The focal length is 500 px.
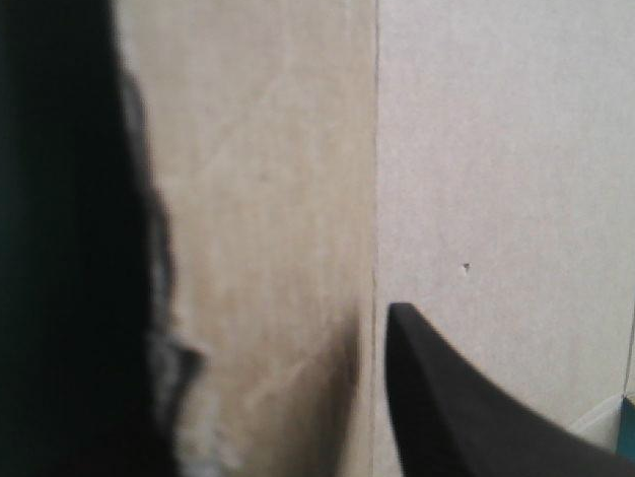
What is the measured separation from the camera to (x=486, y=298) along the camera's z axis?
199mm

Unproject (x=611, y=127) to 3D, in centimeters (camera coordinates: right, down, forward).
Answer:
(13.6, -5.2, 23.3)

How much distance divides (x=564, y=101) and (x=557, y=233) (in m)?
0.057

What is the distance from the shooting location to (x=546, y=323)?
23.1 cm

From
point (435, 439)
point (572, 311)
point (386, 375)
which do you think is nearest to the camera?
point (435, 439)

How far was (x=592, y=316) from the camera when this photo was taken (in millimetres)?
259

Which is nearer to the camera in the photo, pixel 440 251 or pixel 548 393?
pixel 440 251

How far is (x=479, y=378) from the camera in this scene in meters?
0.085

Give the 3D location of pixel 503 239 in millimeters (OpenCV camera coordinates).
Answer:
(73, 0, 198)

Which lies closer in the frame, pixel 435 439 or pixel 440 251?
pixel 435 439

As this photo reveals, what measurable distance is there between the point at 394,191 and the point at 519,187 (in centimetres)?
7.1

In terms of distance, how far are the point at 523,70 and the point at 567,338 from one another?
0.438 ft

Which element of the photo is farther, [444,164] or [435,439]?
[444,164]

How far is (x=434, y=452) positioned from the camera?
80mm

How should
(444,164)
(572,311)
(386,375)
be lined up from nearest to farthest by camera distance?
(386,375) → (444,164) → (572,311)

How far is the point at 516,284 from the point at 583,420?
0.117m

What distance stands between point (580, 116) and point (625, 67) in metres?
0.042

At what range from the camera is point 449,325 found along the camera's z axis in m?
0.186

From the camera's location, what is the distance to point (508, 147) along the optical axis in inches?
7.43

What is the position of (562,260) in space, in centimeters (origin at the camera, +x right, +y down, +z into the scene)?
(11.0, 1.0, 22.9)

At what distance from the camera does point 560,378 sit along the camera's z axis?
250 millimetres

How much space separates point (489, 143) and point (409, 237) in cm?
5.0

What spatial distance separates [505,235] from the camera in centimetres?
19.9
